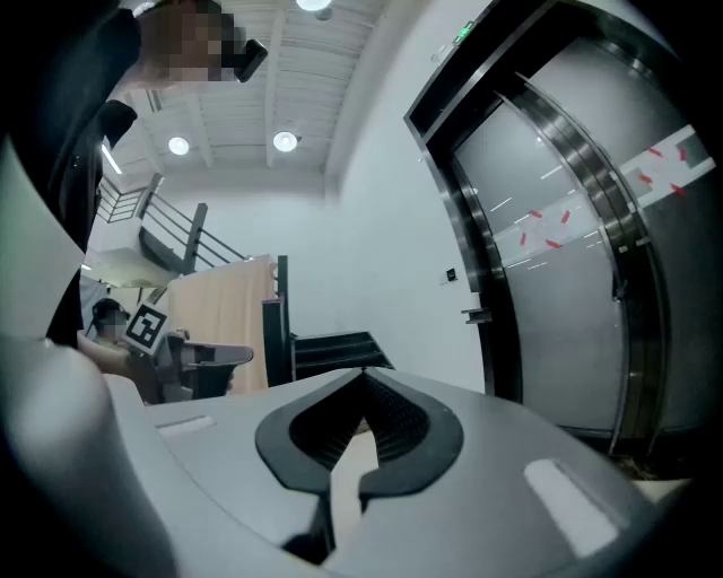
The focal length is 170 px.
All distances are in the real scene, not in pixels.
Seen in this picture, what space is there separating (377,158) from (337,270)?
259.5 cm

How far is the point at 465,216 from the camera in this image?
1160 millimetres

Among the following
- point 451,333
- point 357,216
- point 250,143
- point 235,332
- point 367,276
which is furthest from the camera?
point 250,143

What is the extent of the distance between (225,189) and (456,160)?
5.437 m

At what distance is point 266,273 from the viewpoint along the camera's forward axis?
1.539m

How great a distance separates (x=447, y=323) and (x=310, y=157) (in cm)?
559.5

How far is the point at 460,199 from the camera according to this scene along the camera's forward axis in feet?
3.960

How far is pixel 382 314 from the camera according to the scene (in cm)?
234.3

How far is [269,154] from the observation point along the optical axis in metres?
3.822

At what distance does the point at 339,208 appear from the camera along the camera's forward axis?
14.278 ft

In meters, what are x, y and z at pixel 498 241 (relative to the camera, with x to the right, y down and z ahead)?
(0.986, -0.298, 1.027)

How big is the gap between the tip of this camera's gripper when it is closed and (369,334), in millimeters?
2797

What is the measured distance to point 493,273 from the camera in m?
1.074

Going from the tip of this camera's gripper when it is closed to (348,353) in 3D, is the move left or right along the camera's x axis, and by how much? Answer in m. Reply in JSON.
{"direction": "left", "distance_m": 0.201}

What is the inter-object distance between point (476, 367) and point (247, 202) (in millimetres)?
5453

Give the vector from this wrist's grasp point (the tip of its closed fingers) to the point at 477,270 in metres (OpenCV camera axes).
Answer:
(0.784, -0.132, 0.923)

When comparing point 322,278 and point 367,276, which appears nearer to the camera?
point 367,276

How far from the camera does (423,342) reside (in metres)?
1.586

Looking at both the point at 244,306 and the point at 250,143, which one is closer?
the point at 244,306

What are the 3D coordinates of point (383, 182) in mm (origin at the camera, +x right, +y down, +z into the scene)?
(295, -1409, 2199)

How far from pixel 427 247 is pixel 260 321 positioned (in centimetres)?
170.8

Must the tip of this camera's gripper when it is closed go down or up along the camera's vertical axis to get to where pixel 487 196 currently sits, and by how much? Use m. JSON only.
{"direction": "up", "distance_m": 0.710}

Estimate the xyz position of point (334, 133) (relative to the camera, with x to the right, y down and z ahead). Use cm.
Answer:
(-70.1, -377.1, 350.0)

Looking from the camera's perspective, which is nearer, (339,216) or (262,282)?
(262,282)

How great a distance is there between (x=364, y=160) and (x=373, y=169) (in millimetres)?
575

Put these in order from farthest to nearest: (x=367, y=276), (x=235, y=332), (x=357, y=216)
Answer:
(x=357, y=216), (x=367, y=276), (x=235, y=332)

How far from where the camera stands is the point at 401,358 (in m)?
1.920
